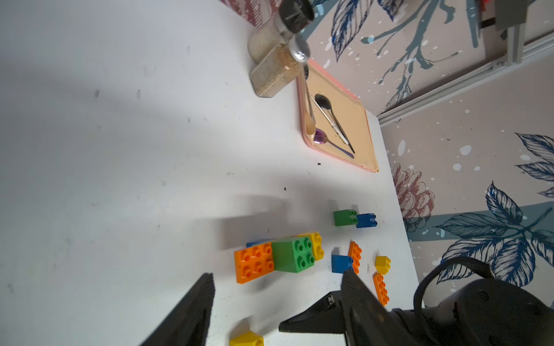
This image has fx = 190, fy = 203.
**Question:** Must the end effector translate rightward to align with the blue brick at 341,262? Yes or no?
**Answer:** Yes.

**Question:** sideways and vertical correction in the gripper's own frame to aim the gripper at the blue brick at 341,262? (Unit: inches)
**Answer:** You'd move 5.3 in right and 9.9 in down.

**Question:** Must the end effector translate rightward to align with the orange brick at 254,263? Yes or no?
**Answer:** No.

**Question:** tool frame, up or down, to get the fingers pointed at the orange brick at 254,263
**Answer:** The gripper should go down.

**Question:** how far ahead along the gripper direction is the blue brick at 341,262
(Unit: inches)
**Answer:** 8.3 in or so.

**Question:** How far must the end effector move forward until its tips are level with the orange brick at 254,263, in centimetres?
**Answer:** About 9.0 cm along the axis.

